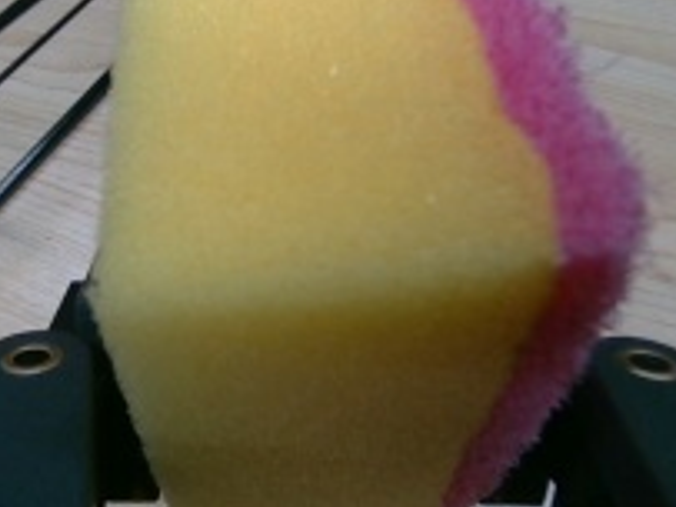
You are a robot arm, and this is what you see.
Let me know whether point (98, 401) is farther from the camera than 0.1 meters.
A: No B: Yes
A: No

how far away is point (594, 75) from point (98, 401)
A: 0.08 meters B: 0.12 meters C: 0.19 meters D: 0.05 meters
C: 0.19 meters

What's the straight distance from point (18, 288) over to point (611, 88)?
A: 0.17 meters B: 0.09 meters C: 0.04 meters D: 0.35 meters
A: 0.17 meters

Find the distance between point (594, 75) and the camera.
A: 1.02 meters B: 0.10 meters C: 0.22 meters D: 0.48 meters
C: 0.22 meters

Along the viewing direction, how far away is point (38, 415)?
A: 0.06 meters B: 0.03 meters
A: 0.06 meters

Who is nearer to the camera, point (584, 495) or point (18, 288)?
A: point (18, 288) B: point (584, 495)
B: point (584, 495)

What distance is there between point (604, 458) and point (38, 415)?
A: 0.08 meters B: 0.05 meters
B: 0.05 meters

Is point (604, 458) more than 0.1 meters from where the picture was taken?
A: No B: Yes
A: No

